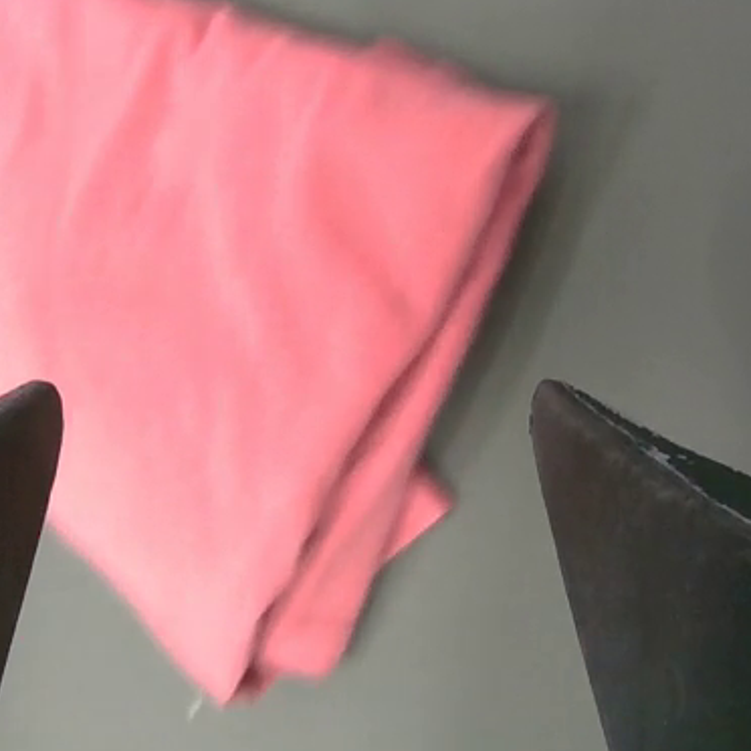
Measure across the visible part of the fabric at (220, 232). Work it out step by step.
True size ~ 20.3 cm
Edge pixels: (117, 585), (280, 27)
Size in pixels = sqrt((280 - 117)**2 + (585 - 27)**2) = 581 px
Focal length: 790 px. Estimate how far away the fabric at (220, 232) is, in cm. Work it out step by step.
Distance = focal length * true size / size in pixels = 790 * 20.3 / 581 = 27.6 cm
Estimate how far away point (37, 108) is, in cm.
32.4
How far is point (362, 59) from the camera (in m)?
0.242
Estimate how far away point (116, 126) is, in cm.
30.1
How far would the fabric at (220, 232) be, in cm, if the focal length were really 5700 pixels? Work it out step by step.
Distance = focal length * true size / size in pixels = 5700 * 20.3 / 581 = 199.2 cm
